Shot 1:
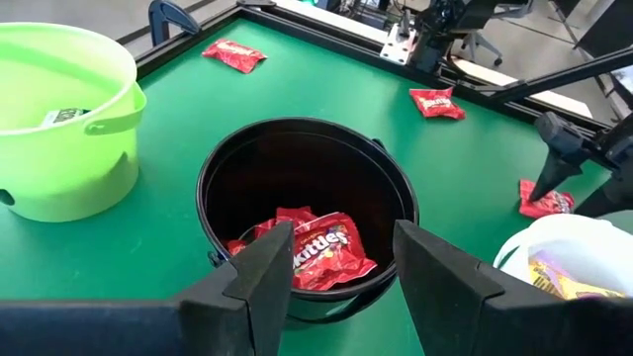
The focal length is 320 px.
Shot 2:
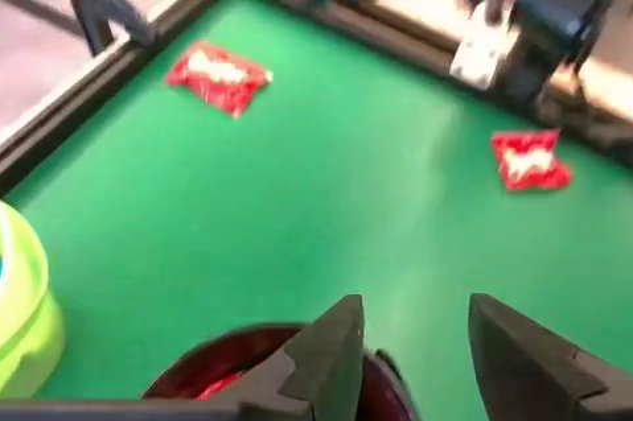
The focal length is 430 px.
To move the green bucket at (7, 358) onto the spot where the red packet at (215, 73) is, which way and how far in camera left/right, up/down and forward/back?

1.9 centimeters to the right, 22.9 centimeters up, 21.9 centimeters forward

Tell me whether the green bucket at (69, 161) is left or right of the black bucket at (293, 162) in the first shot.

left

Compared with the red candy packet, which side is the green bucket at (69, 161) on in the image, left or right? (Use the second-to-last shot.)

left

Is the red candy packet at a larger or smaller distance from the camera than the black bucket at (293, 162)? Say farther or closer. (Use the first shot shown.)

farther

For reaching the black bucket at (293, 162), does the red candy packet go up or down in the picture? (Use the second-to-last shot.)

down

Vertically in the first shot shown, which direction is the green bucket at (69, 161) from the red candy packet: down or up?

down

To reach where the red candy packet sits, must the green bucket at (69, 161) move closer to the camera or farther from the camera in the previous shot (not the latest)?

farther

